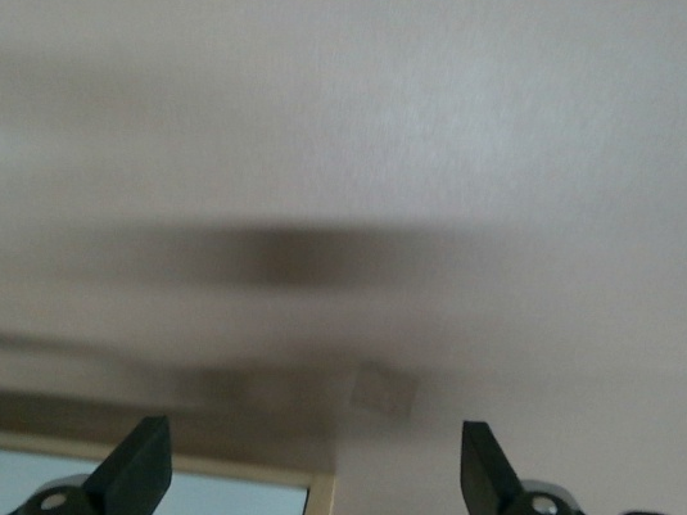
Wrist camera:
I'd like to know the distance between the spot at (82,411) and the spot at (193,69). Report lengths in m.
About 0.178 meters
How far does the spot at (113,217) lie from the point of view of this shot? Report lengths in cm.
About 23.8 centimeters
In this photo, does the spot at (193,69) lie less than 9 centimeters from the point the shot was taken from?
No
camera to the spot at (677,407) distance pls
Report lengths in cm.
About 23.2 centimeters
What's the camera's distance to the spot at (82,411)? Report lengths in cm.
About 25.5 centimeters
